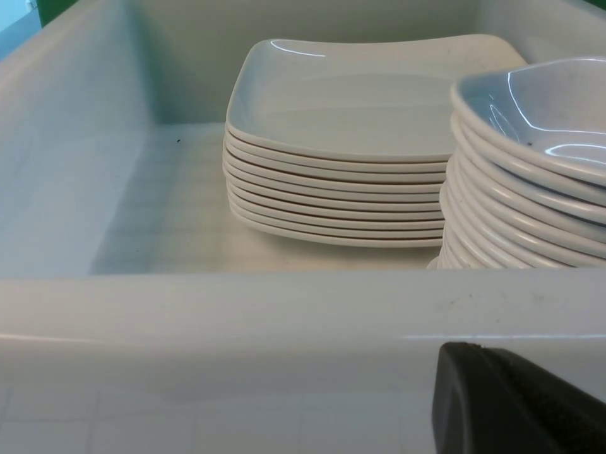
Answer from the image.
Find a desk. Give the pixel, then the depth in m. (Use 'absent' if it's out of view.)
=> absent
Estimate how far from the lens the spot at (192, 106) is.
=> Close to 0.600 meters.
Tell me how far into the scene the white tub @ (178, 303) sits, measured from the camera. (Use 'absent' if it's out of view.)
=> Close to 0.144 meters.
